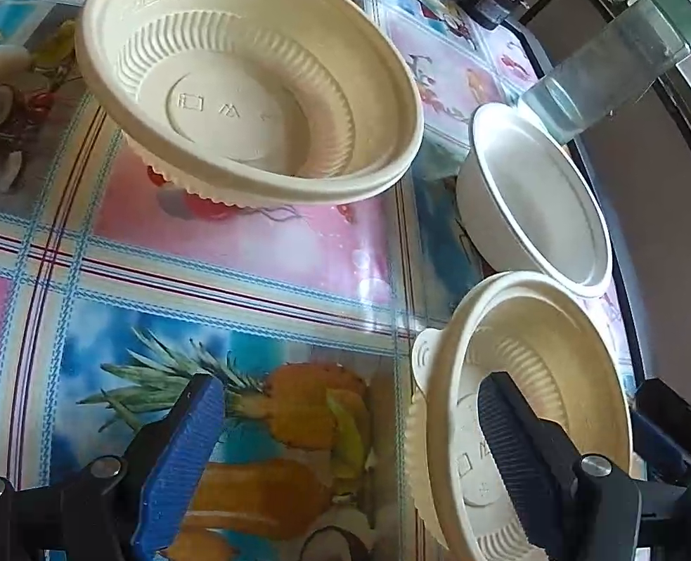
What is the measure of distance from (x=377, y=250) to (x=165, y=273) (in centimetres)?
9.6

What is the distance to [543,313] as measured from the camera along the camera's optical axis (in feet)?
0.600

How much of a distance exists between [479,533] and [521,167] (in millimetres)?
223

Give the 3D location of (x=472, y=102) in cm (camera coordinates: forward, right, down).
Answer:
(31.9, 10.2, -14.3)

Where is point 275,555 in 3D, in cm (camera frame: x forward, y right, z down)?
(12.3, -2.3, 9.3)

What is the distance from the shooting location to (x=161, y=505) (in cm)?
6.9

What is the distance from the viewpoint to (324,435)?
0.490 feet

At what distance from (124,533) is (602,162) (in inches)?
51.12

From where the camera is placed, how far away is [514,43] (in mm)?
469

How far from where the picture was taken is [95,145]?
0.460 feet

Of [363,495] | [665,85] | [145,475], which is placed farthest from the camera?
[665,85]

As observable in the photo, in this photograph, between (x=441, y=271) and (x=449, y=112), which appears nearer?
(x=441, y=271)

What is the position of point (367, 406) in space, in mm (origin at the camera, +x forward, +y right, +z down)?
(163, 9, 49)

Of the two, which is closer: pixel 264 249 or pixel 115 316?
pixel 115 316

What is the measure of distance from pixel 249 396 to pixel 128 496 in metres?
0.076

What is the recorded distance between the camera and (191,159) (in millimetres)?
106

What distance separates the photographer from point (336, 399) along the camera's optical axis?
0.516ft

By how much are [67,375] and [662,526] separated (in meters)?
0.157

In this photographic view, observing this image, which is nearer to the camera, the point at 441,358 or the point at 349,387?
the point at 441,358

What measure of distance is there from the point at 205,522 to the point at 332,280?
10.5 centimetres

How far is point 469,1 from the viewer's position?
414 millimetres

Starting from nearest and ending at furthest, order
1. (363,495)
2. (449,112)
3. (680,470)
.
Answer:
(363,495) → (680,470) → (449,112)

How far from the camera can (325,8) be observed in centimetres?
18.2
